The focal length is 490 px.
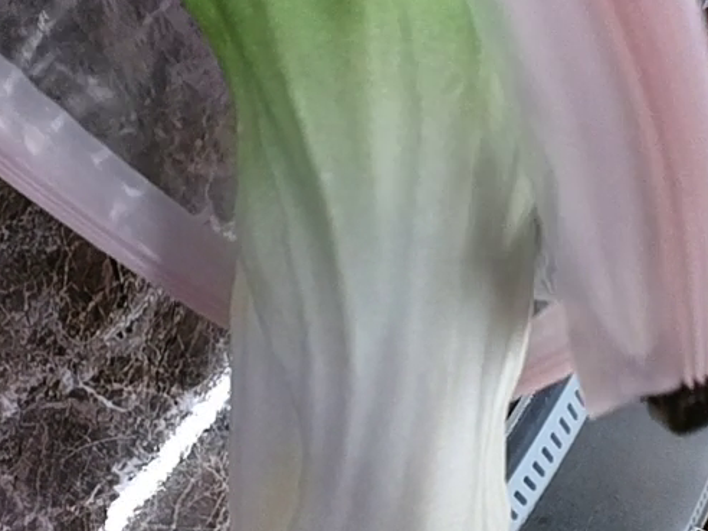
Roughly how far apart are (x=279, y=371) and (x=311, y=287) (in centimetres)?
1.3

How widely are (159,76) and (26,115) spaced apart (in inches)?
2.05

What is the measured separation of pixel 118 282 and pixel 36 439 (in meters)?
0.066

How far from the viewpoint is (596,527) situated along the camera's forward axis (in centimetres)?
31.3

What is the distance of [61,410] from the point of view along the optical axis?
5.91 inches

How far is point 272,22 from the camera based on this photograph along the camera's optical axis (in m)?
0.051

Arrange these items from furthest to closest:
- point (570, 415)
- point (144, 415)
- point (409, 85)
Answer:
point (570, 415), point (144, 415), point (409, 85)

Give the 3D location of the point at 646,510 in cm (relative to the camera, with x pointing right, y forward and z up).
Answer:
(27.2, 36.1, -22.3)

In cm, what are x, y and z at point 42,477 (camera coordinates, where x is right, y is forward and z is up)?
(-11.5, 14.4, -7.6)

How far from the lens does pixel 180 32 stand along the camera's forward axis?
17.1 centimetres

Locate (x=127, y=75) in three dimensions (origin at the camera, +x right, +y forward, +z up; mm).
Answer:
(-84, 162, 71)

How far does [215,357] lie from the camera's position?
180 millimetres

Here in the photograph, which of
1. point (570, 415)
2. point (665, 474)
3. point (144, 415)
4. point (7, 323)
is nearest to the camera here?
point (7, 323)

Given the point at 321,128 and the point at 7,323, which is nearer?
the point at 321,128

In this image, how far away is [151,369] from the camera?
0.168m

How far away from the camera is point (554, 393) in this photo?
0.276 m

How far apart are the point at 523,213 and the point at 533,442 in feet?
0.828

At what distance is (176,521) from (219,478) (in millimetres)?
26

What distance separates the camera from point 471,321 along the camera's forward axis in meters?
0.057

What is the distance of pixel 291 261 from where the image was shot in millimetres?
59

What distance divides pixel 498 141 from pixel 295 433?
4.5cm

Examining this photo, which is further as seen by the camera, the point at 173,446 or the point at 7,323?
the point at 173,446
